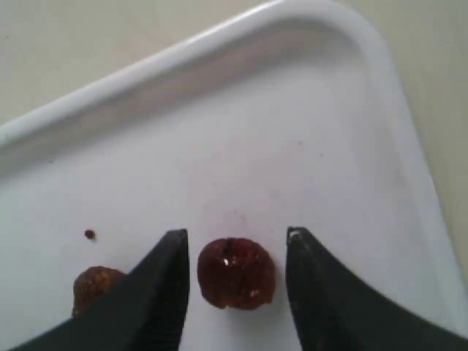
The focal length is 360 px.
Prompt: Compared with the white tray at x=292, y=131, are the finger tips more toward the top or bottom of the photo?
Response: bottom

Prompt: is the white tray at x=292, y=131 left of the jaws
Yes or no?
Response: no

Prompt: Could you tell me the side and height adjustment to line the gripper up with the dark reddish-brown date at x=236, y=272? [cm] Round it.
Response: left: 0 cm, then down: 1 cm

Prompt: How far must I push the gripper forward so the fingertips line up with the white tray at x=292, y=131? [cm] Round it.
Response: 2 cm

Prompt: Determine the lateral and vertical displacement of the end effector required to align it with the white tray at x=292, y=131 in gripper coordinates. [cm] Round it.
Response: right: 2 cm, then up: 4 cm

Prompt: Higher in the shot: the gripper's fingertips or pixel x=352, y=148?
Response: pixel x=352, y=148

